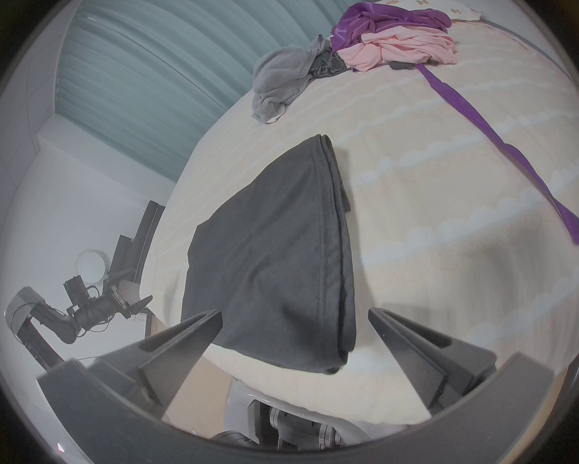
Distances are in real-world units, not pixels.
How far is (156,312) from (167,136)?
6.688 feet

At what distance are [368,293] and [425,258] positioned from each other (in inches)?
1.93

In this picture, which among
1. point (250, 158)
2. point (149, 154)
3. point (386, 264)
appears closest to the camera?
point (386, 264)

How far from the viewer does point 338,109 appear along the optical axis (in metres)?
0.21

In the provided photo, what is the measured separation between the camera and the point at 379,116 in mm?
159

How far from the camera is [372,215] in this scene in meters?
0.13

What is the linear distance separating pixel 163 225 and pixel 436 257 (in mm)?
1052

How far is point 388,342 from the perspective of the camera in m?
0.07

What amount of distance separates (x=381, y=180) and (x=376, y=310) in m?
0.11

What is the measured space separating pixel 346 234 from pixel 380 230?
0.098 feet

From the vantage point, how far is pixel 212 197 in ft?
1.23

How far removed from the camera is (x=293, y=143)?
24.4 centimetres

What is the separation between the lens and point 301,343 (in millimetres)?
107

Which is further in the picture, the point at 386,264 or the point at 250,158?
the point at 250,158

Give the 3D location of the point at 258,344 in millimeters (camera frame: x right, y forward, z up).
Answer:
(-29, 128, -103)

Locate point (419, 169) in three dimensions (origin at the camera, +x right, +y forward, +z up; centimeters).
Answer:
(11.5, 11.3, 5.6)

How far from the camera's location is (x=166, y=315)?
1.108ft

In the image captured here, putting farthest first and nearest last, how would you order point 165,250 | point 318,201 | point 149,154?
point 149,154, point 165,250, point 318,201

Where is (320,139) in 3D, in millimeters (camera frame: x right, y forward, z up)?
(34, 162, 102)

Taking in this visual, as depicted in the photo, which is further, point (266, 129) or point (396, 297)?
point (266, 129)

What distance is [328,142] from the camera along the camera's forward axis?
159 millimetres

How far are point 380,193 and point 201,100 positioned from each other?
6.148ft

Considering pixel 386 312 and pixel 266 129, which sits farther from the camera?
pixel 266 129
